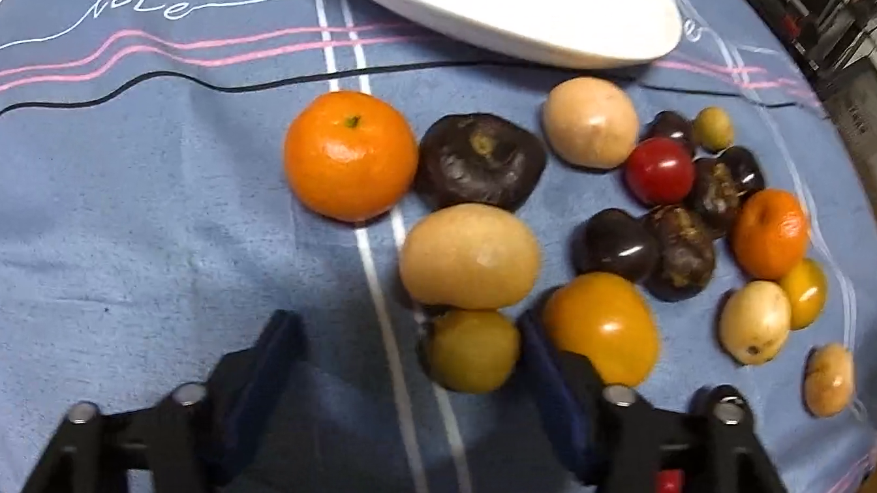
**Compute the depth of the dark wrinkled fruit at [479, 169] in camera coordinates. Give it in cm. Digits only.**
13.4

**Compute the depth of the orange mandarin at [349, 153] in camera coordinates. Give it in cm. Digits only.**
11.8

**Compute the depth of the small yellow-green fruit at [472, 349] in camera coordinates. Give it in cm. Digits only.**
10.7

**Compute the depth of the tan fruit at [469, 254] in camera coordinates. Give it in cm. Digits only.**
10.9

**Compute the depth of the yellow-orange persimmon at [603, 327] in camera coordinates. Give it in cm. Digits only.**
10.4

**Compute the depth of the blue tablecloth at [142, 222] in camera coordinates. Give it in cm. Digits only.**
12.5

